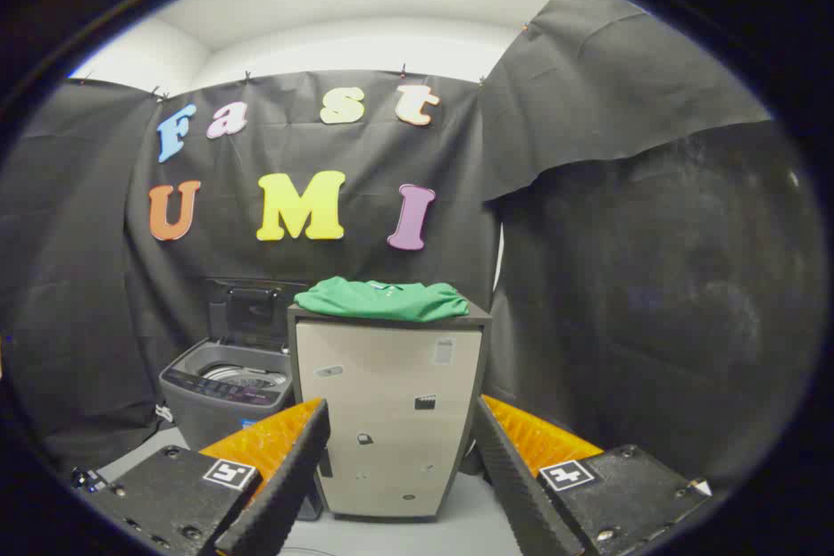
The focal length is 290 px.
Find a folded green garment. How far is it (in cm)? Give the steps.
Position in the image: (382, 299)
Endpoints: (295, 295), (471, 304)
Size in pixels = sqrt((471 - 295)^2 + (304 - 295)^2) = 176 px
Real size: about 35.0 cm
Distance = focal length * real size / size in pixels = 290 * 35.0 / 176 = 57.7 cm
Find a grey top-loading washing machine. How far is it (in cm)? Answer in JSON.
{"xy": [227, 392], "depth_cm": 56.1}
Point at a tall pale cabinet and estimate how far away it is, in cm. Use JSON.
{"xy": [386, 412], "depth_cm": 55.7}
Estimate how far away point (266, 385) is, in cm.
68.5
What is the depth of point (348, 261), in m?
1.107
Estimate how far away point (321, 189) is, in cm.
103.5
